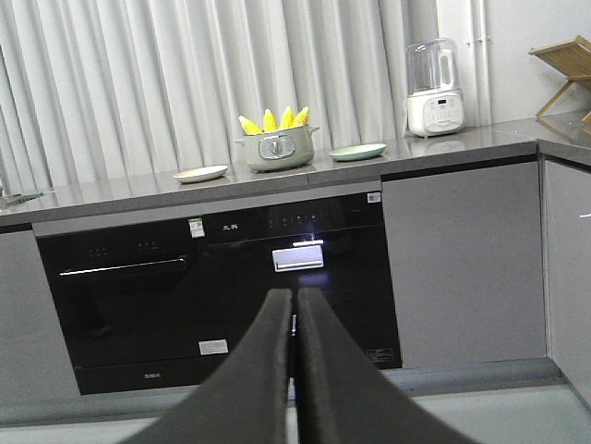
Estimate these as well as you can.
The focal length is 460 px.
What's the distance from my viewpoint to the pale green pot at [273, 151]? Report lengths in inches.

59.8 in

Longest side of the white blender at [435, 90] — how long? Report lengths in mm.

368 mm

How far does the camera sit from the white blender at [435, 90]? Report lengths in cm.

180.8 cm

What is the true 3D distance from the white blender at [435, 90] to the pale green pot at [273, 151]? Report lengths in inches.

28.9 in

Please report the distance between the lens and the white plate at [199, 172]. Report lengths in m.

1.679 m

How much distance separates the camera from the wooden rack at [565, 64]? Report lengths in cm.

174.2 cm

